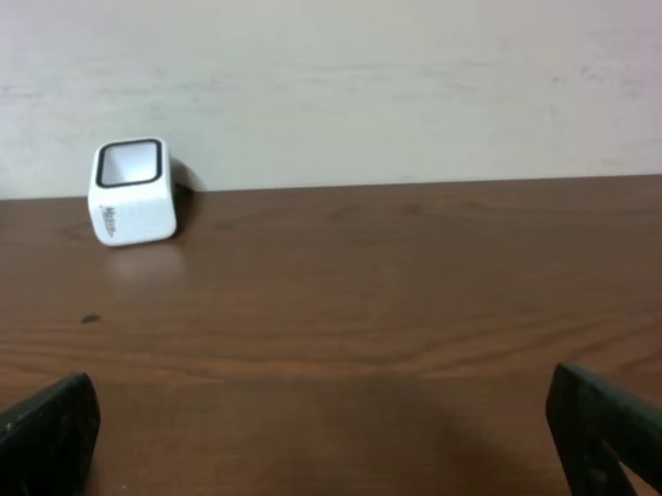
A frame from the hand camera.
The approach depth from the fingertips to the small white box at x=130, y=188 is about 38.0 centimeters.
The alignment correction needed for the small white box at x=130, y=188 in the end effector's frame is 19.7 centimeters to the left and 6.8 centimeters down.
